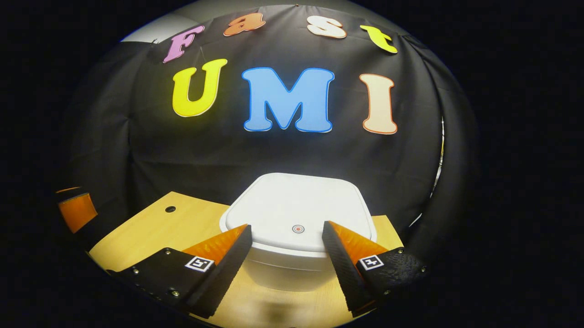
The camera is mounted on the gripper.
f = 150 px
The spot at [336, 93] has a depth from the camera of 444 millimeters.
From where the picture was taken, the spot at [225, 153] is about 546 millimeters away.
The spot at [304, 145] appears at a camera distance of 522 millimeters.
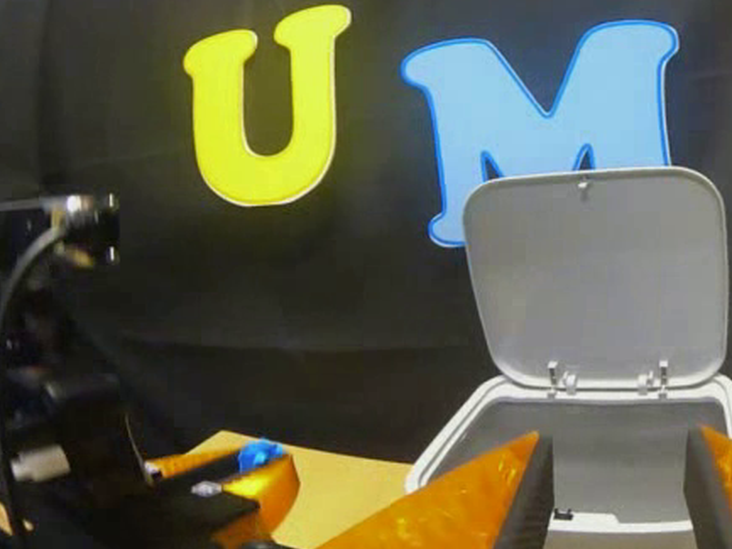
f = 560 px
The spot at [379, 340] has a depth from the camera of 775 millimeters.
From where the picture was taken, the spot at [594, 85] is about 554 millimeters away.
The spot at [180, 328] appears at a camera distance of 964 millimeters.
